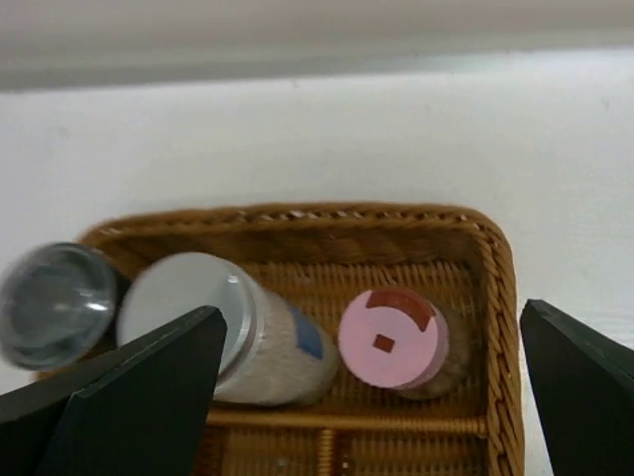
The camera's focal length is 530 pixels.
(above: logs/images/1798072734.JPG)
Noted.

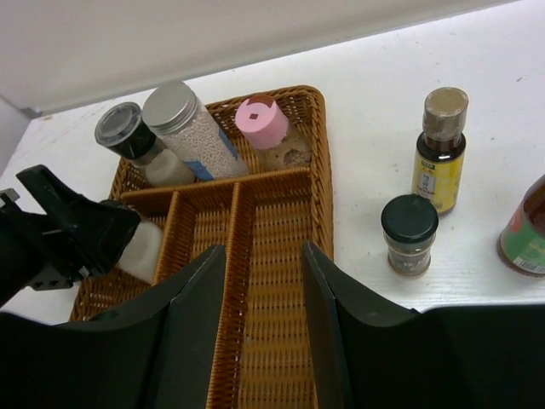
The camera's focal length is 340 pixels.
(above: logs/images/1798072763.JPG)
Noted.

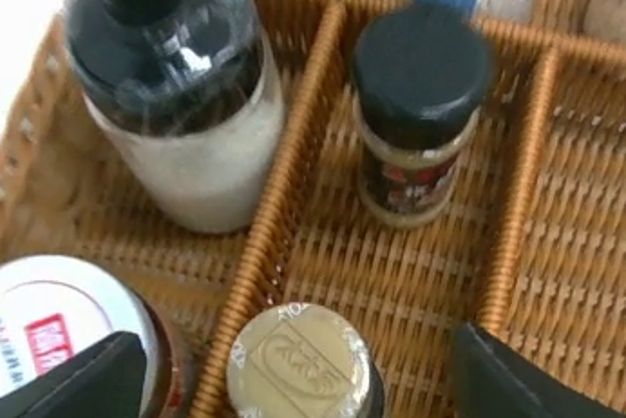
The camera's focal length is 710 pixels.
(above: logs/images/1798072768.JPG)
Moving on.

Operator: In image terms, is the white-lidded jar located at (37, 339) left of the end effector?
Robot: yes
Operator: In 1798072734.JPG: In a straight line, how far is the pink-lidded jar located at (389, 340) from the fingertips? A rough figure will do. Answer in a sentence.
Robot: The distance separating the pink-lidded jar located at (389, 340) from the fingertips is 93mm.
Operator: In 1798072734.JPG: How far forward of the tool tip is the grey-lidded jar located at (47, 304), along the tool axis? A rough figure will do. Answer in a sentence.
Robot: Along the gripper's pointing direction, the grey-lidded jar located at (47, 304) lies ahead of the fingertips by 57mm.
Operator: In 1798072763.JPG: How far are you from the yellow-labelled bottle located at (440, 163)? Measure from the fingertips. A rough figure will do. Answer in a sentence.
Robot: The separation between the fingertips and the yellow-labelled bottle located at (440, 163) measures 189mm.
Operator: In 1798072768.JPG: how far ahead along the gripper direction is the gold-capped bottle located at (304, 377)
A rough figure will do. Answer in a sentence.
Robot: Along the tool axis, the gold-capped bottle located at (304, 377) sits beyond the tool tip by 7mm.
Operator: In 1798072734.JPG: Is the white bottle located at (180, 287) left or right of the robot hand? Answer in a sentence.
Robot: Compared with the jaws, the white bottle located at (180, 287) is off to the left.
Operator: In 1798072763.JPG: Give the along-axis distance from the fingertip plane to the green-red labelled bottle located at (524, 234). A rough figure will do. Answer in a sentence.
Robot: Only counting the approach direction, the green-red labelled bottle located at (524, 234) is forward of the fingertip plane by 64mm.
